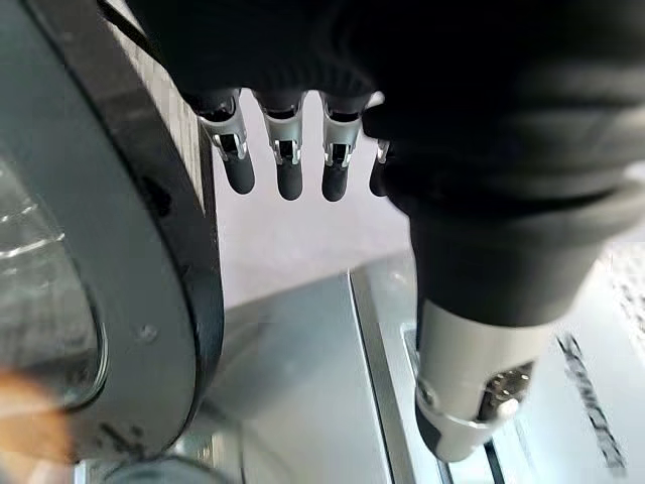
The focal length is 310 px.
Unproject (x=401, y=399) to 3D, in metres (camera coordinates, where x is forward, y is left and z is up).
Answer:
(0.214, -0.051, -0.096)

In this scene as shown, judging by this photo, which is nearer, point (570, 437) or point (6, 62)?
point (6, 62)

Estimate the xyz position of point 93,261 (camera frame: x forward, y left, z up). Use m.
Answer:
(0.134, 0.098, -0.002)

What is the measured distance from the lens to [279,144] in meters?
0.179

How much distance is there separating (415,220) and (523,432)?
0.184m

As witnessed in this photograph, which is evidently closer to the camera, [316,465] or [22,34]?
[22,34]

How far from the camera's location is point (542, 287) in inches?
2.61

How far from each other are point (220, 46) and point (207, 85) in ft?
0.061

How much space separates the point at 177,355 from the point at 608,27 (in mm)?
183

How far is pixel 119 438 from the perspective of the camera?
236 millimetres

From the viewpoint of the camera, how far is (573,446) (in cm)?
17.3

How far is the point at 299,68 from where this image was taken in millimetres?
69

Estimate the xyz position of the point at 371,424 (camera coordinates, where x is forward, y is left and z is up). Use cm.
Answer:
(21.8, -3.1, -11.5)

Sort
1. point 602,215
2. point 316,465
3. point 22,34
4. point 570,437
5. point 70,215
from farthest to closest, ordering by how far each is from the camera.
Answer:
point 316,465 > point 570,437 > point 70,215 > point 22,34 > point 602,215

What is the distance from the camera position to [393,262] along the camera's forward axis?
24.4 centimetres

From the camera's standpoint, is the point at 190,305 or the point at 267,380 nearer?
the point at 190,305

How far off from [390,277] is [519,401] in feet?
0.513

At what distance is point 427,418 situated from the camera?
0.104 metres

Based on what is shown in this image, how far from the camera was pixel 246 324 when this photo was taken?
0.286 metres

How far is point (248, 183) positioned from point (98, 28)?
0.109 meters

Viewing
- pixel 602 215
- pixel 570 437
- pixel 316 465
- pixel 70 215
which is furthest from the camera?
pixel 316 465

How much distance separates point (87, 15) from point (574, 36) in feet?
0.384

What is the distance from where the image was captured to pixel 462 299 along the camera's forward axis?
0.239ft
